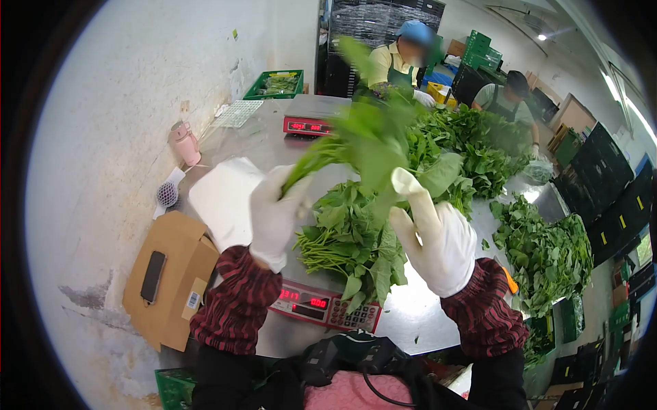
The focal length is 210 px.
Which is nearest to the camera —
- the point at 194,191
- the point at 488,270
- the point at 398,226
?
the point at 398,226

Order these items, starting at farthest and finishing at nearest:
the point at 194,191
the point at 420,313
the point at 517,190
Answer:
1. the point at 517,190
2. the point at 194,191
3. the point at 420,313

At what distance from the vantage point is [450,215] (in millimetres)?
177

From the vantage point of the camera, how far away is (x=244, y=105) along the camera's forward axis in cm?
106.6

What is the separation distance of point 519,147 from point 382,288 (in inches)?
48.07

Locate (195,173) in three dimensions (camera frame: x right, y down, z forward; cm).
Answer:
(-73.2, -20.4, 80.6)

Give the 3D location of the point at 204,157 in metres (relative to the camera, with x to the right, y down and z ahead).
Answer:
(-0.702, -0.287, 0.827)

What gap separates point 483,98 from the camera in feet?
4.114

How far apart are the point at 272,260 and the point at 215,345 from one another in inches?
6.80

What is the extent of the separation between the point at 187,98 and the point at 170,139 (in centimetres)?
25.9

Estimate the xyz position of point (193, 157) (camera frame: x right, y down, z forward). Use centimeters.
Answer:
(-72.2, -27.3, 76.8)

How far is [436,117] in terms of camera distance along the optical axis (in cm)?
113.5

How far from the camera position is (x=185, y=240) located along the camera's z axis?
49.5cm

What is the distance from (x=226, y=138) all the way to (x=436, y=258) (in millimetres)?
1099

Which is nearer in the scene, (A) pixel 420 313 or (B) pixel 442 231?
(B) pixel 442 231

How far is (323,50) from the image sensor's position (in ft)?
8.048

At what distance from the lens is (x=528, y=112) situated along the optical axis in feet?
3.639

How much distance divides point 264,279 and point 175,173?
2.524 feet

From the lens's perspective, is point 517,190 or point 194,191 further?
point 517,190

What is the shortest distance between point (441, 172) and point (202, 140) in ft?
3.771

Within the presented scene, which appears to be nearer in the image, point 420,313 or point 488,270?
point 488,270

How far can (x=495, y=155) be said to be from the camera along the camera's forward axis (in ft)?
2.646

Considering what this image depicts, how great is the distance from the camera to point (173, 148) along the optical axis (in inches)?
26.99
